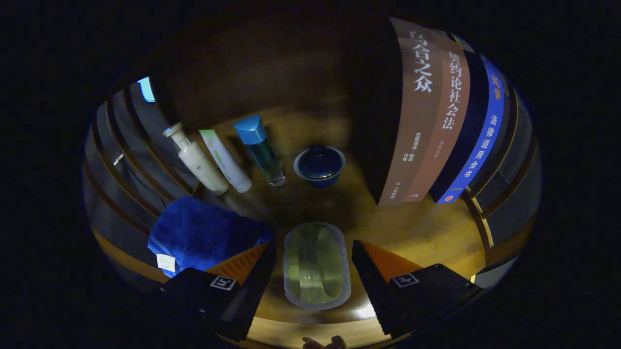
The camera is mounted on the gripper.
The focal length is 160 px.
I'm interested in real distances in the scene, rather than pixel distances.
Now find how far pixel 319,96 is from pixel 384,72. A rough figure will do.
roughly 0.15 m

Find the distance between pixel 208,267 and the camera. A rough figure will do.
About 0.12 m.

Is the distance from the camera to pixel 208,209 greater than the distance to pixel 319,96?
No.

